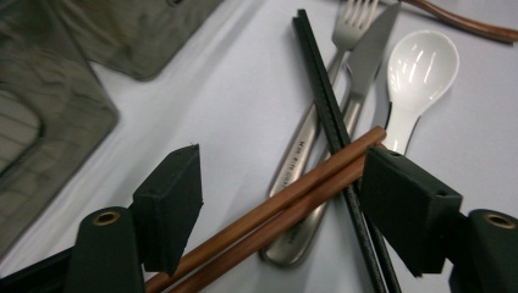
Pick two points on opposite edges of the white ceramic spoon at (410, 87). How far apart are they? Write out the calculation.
Physical size ~ 3.3 cm
Endpoints: (388, 72), (432, 102)
Apparent size = sqrt((432 - 388)**2 + (102 - 72)**2) = 53 px
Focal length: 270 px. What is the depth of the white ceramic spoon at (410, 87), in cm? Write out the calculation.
Distance from the camera = focal length * physical size / apparent size = 270 * 3.3 / 53 = 16.8 cm
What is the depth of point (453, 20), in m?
0.216
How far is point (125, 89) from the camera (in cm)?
16.5
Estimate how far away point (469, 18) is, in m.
0.232
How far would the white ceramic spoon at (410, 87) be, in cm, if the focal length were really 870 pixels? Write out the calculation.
Distance from the camera = focal length * physical size / apparent size = 870 * 3.3 / 53 = 54.2 cm
